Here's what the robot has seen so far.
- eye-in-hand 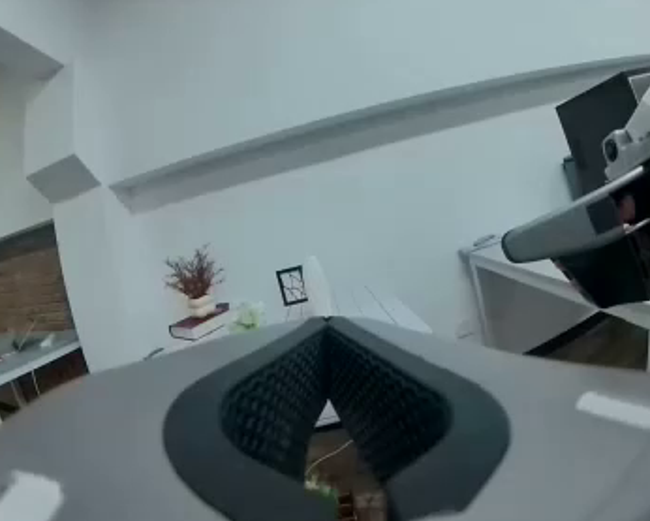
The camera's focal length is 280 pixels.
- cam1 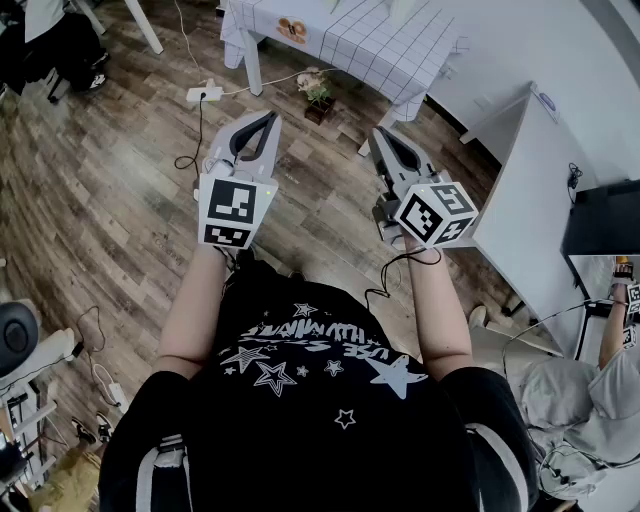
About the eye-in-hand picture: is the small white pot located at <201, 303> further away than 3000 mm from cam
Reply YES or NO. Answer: NO
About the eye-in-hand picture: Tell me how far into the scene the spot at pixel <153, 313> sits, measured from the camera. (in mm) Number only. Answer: 1381
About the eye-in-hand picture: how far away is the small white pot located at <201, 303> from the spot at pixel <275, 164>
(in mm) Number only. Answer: 691
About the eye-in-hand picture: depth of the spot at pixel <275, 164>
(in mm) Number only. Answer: 1264
